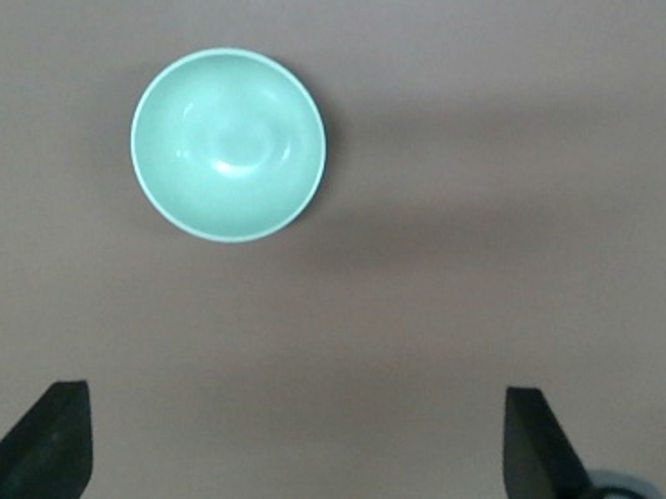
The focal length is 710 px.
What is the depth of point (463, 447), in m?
0.58
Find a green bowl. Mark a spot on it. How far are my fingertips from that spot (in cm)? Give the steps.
Where the fingertips would meet: at (304, 401), depth ≈ 16.4 cm
Green bowl: at (226, 128), depth ≈ 53.5 cm
Forward = object depth − fingertip depth = 53.5 − 16.4 = 37.1 cm
Right of the fingertips ≈ -8.3 cm
Down from the fingertips ≈ -7.2 cm
Total distance = √(forward² + right² + down²) = √(37.1² + (-8.3)² + (-7.2)²) = 38.7 cm
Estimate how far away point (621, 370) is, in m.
0.57
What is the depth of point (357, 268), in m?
0.56
